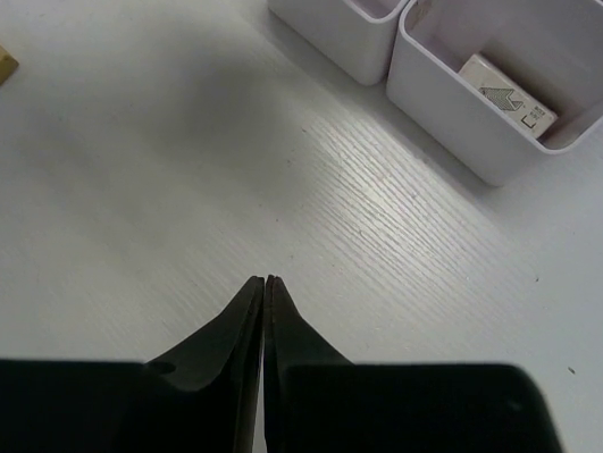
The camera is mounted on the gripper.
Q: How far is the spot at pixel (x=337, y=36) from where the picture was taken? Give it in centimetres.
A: Around 24.5 centimetres.
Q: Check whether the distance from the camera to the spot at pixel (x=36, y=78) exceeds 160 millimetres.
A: yes
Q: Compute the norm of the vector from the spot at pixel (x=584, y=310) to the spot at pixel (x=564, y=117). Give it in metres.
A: Somewhere around 0.106 metres.
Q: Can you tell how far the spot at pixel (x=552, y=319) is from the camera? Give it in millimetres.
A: 249 millimetres or so.
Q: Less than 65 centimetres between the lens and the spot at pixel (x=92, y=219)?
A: yes
